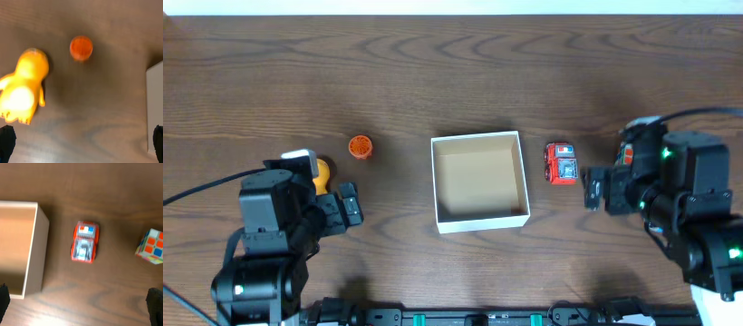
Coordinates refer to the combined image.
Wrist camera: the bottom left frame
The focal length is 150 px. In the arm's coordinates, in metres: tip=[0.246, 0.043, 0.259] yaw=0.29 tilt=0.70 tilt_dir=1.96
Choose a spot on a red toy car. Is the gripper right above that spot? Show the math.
Red toy car: pixel (84, 241)
Going straight down, the gripper lands at: (86, 287)
Error right in the image ~ -0.001 m
Error up in the image ~ 0.096 m
Image right, in the arm's axes = (cos(yaw), sin(yaw)) = (cos(0.29), sin(0.29)) = (0.958, 0.286)
Image up, in the arm's axes = (-sin(yaw), cos(yaw)) = (-0.286, 0.958)
Move = error right * image right + error up * image up = -0.001 * (0.958, 0.286) + 0.096 * (-0.286, 0.958) = (-0.028, 0.092) m
Target = tip + move = (0.246, 0.043) + (-0.028, 0.092) = (0.218, 0.135) m
Length of the move = sqrt((-0.028)**2 + 0.092**2) = 0.096 m
Lined up (within 0.02 m)? 0.096 >= 0.02, so no
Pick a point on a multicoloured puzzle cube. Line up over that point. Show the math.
Multicoloured puzzle cube: pixel (155, 246)
Going straight down, the gripper lands at: (86, 287)
Error right in the image ~ 0.149 m
Error up in the image ~ 0.086 m
Image right, in the arm's axes = (cos(yaw), sin(yaw)) = (cos(0.29), sin(0.29)) = (0.958, 0.286)
Image up, in the arm's axes = (-sin(yaw), cos(yaw)) = (-0.286, 0.958)
Move = error right * image right + error up * image up = 0.149 * (0.958, 0.286) + 0.086 * (-0.286, 0.958) = (0.118, 0.125) m
Target = tip + move = (0.246, 0.043) + (0.118, 0.125) = (0.364, 0.168) m
Length of the move = sqrt(0.118**2 + 0.125**2) = 0.172 m
Lined up already (within 0.02 m)? 0.172 >= 0.02, so no
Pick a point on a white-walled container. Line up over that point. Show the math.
White-walled container: pixel (36, 253)
Going straight down, the gripper lands at: (86, 287)
Error right in the image ~ -0.105 m
Error up in the image ~ 0.071 m
Image right, in the arm's axes = (cos(yaw), sin(yaw)) = (cos(0.29), sin(0.29)) = (0.958, 0.286)
Image up, in the arm's axes = (-sin(yaw), cos(yaw)) = (-0.286, 0.958)
Move = error right * image right + error up * image up = -0.105 * (0.958, 0.286) + 0.071 * (-0.286, 0.958) = (-0.121, 0.038) m
Target = tip + move = (0.246, 0.043) + (-0.121, 0.038) = (0.125, 0.081) m
Length of the move = sqrt((-0.121)**2 + 0.038**2) = 0.127 m
Lined up already (within 0.02 m)? 0.127 >= 0.02, so no
